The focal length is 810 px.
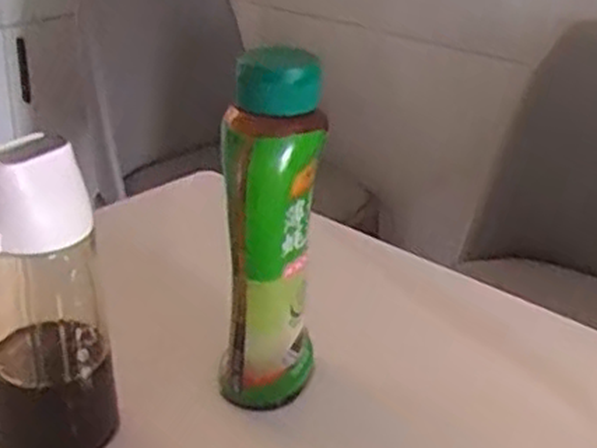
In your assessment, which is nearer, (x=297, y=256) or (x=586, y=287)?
(x=297, y=256)

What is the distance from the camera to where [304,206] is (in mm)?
539

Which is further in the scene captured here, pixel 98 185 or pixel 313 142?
pixel 98 185

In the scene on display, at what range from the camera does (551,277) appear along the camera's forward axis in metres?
1.24

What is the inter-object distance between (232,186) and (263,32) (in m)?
1.47

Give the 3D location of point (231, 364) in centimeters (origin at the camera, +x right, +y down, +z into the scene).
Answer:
(-4.6, 9.7, 56.0)

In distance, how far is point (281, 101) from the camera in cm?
49.8

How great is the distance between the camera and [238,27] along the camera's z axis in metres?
1.87

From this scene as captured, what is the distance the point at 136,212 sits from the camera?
773mm

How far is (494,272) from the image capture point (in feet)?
4.03

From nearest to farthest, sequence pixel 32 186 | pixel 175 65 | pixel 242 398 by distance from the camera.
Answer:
1. pixel 32 186
2. pixel 242 398
3. pixel 175 65

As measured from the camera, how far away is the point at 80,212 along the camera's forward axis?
0.50 metres

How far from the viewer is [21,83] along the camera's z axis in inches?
71.14

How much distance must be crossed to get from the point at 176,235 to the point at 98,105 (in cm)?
87.7

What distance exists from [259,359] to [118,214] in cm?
26.6

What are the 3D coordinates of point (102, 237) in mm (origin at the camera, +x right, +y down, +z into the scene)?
(-181, 12, 745)

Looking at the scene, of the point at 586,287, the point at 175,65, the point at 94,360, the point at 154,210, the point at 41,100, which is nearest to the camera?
the point at 94,360

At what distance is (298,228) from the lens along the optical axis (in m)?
0.54

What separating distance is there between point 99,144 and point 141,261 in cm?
91.9

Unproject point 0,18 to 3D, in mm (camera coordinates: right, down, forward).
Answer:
(-600, -413, 1613)

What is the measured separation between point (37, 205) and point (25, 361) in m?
0.14

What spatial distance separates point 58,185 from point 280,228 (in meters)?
0.14

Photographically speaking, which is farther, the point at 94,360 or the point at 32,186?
the point at 94,360
